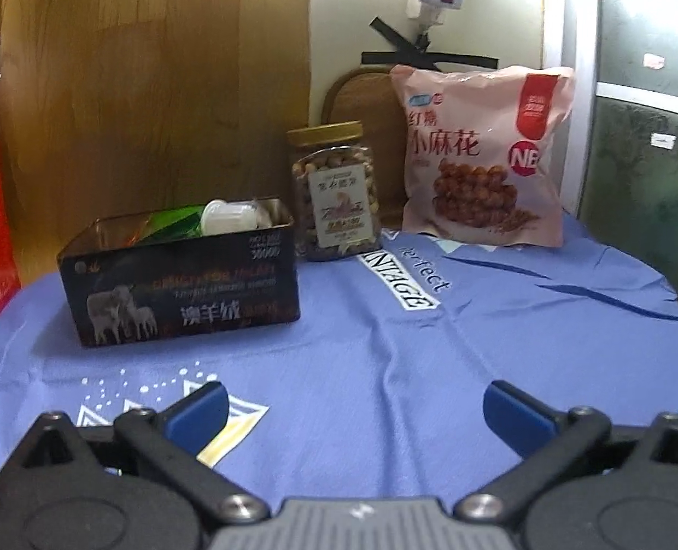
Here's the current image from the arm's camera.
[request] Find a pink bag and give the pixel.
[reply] <485, 154>
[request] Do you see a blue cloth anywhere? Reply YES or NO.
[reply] YES.
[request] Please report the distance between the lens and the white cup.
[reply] Approximately 382 mm.
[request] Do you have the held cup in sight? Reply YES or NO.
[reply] NO.
